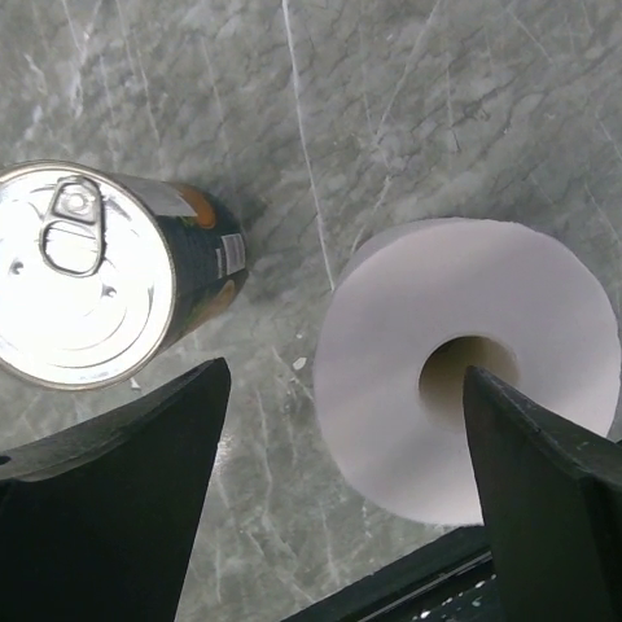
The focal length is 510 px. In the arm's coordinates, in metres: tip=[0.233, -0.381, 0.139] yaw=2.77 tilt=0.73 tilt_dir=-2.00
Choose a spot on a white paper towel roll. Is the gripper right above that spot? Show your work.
White paper towel roll: at (438, 297)
Going straight down, the gripper lands at: (343, 355)
Gap right in the image ≈ 0.032 m
Gap up in the image ≈ 0.020 m
Image right, in the arm's axes = (cos(yaw), sin(yaw)) = (cos(2.77), sin(2.77)) = (-0.932, 0.363)
Image up, in the arm's axes = (-sin(yaw), cos(yaw)) = (-0.363, -0.932)
Move = gap right · image right + gap up · image up = 0.032 · (-0.932, 0.363) + 0.020 · (-0.363, -0.932) = (-0.037, -0.007) m
New position = tip + move = (0.233, -0.381) + (-0.037, -0.007) = (0.196, -0.388) m
Distance to move = √((-0.037)² + (-0.007)²) = 0.038 m
Lined up (within 0.02 m)? 0.038 ≥ 0.02, so no
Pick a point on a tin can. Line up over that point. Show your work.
Tin can: at (87, 268)
Going straight down, the gripper lands at: (343, 355)
Gap right in the image ≈ -0.082 m
Gap up in the image ≈ 0.029 m
Image right, in the arm's axes = (cos(yaw), sin(yaw)) = (cos(2.77), sin(2.77)) = (-0.932, 0.363)
Image up, in the arm's axes = (-sin(yaw), cos(yaw)) = (-0.363, -0.932)
Move = gap right · image right + gap up · image up = -0.082 · (-0.932, 0.363) + 0.029 · (-0.363, -0.932) = (0.066, -0.057) m
New position = tip + move = (0.233, -0.381) + (0.066, -0.057) = (0.299, -0.438) m
Distance to move = √(0.066² + (-0.057)²) = 0.087 m
Lined up to begin with (within 0.02 m)? 0.087 ≥ 0.02, so no
